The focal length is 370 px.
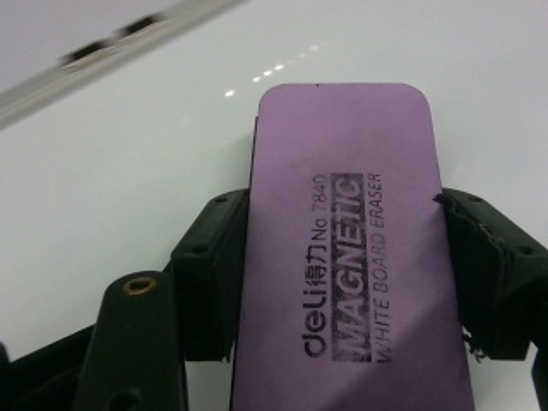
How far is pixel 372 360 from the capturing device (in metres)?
0.072

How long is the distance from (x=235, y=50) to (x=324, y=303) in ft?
0.409

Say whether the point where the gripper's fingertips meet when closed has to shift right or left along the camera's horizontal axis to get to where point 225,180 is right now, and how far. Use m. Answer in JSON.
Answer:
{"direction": "left", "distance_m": 0.037}

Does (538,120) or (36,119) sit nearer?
(538,120)

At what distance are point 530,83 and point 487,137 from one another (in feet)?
0.111

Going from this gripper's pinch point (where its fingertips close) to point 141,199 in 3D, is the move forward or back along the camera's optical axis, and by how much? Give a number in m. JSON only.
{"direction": "forward", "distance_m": 0.024}

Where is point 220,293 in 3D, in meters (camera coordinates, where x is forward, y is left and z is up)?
(0.070, 0.010, -0.016)

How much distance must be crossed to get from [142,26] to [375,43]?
104mm

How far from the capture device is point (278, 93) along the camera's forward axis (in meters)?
0.102

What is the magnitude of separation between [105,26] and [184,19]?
48 mm

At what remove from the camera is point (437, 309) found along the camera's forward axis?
7.5 cm

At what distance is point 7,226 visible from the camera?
13.8cm

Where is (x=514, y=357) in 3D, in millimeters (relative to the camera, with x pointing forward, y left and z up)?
(67, -46, -29)

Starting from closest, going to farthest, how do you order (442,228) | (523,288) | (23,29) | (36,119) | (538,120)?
(523,288)
(442,228)
(538,120)
(36,119)
(23,29)

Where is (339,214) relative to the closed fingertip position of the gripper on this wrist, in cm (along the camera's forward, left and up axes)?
(-2.7, 0.5, 0.5)

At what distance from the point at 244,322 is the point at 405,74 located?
0.391ft

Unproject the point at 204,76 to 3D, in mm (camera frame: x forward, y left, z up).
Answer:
(157, 28, 54)

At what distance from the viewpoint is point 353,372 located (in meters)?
0.071

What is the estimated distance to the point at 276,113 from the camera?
0.099 meters

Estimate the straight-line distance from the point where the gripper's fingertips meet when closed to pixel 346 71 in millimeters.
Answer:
74

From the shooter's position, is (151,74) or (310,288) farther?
(151,74)

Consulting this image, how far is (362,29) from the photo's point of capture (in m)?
0.159

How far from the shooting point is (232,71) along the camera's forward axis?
0.157m

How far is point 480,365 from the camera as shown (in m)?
0.095

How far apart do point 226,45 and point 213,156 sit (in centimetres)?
5.7

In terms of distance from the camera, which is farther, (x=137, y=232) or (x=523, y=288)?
(x=137, y=232)

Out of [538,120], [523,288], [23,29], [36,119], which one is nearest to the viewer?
[523,288]
